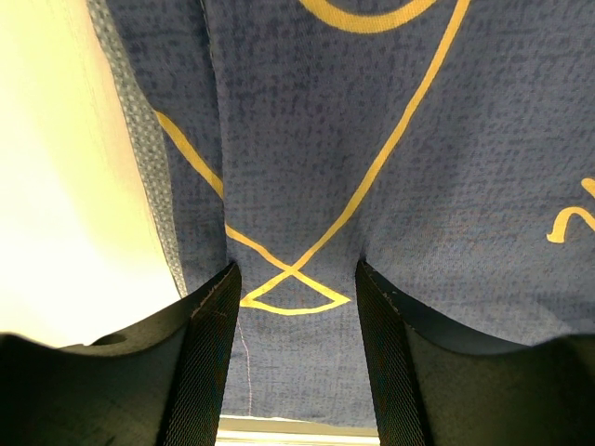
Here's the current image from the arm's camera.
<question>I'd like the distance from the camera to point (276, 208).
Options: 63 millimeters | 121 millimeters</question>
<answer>121 millimeters</answer>
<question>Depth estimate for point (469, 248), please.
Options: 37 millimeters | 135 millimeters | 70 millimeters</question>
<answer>135 millimeters</answer>
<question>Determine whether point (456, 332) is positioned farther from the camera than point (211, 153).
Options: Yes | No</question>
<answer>No</answer>
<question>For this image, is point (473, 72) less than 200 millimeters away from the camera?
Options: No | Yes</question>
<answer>Yes</answer>
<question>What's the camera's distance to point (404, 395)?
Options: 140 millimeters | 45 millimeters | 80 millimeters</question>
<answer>80 millimeters</answer>
